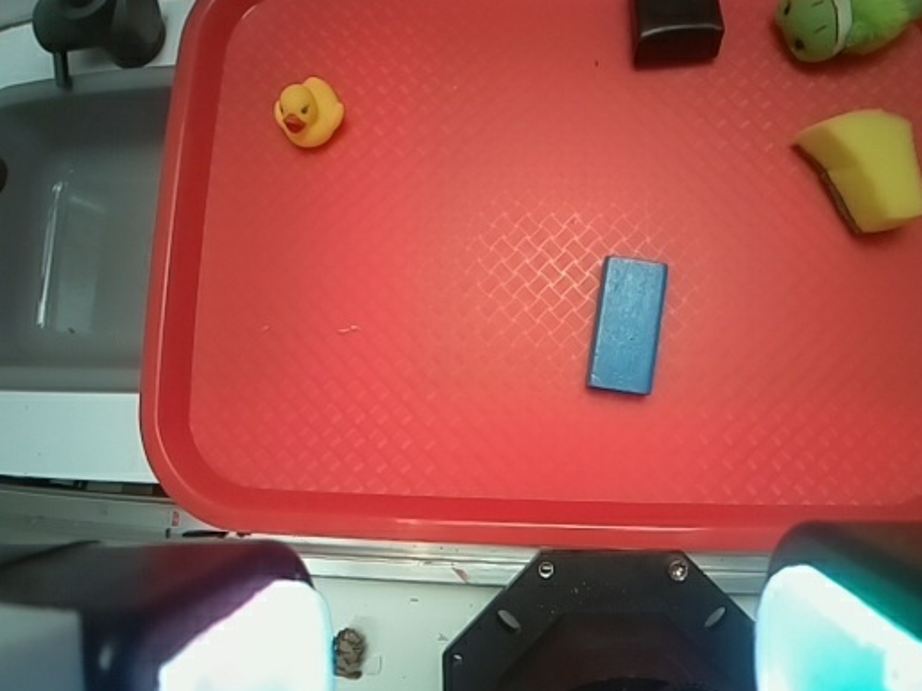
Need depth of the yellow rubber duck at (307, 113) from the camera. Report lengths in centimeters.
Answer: Looks like 27.8 cm.
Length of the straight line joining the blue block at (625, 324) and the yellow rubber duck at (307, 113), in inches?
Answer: roughly 7.2 in
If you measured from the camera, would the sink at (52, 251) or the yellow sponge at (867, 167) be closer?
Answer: The yellow sponge, it seems.
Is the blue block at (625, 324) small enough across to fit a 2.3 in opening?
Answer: yep
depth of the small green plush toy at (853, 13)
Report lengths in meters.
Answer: That's 0.263 m.
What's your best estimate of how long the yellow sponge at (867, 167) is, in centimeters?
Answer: Maybe 5.6 cm.
